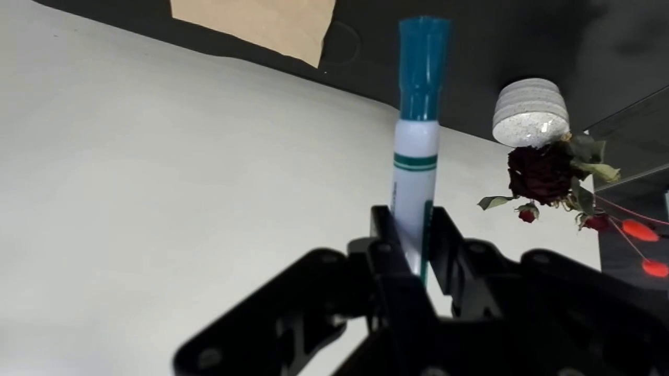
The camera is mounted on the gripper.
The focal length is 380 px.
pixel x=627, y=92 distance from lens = 42.8 cm.
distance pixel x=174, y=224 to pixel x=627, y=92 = 57.8 cm.
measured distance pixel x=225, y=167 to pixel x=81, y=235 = 20.2 cm.
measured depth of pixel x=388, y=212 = 15.7 cm.
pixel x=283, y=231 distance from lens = 56.2 cm.
